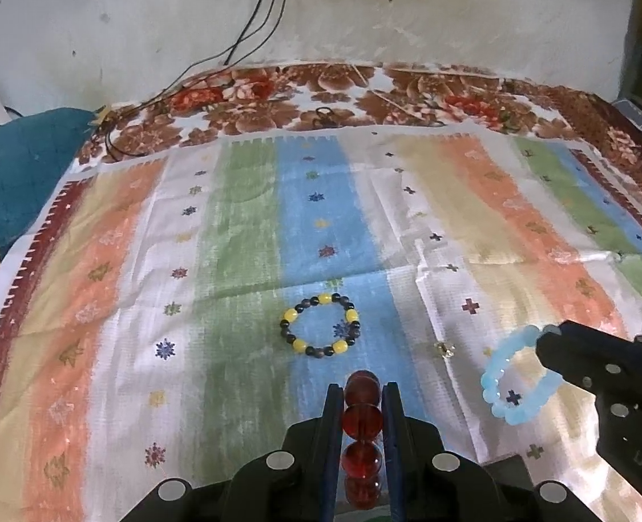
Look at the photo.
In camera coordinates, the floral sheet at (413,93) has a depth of 792 mm.
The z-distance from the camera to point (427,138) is 680 mm.
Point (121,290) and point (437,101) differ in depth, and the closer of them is point (121,290).
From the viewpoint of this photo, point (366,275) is 396 mm away.
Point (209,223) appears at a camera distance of 481 mm.
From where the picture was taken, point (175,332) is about 352 mm away.
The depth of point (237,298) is 385 mm.
